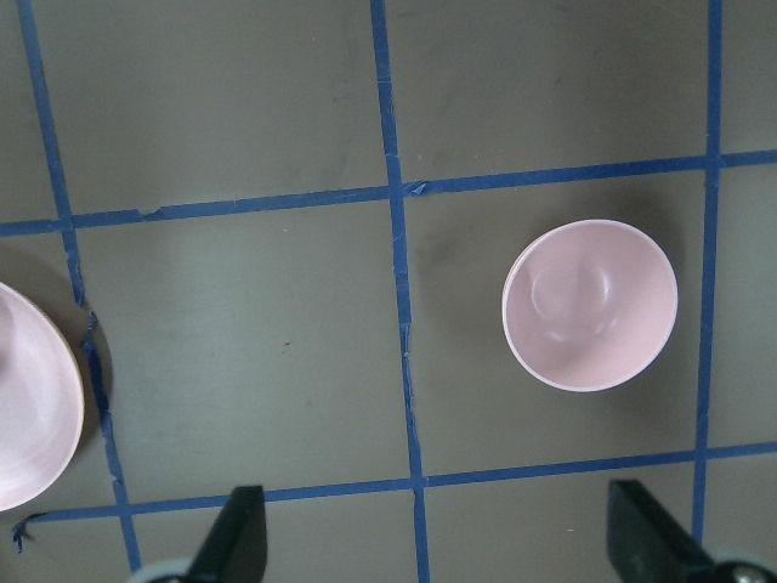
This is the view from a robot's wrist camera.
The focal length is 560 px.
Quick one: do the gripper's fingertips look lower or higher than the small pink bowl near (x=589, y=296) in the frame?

lower

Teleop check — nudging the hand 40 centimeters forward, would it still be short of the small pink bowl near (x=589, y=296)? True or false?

false

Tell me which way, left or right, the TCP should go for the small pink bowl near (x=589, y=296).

right

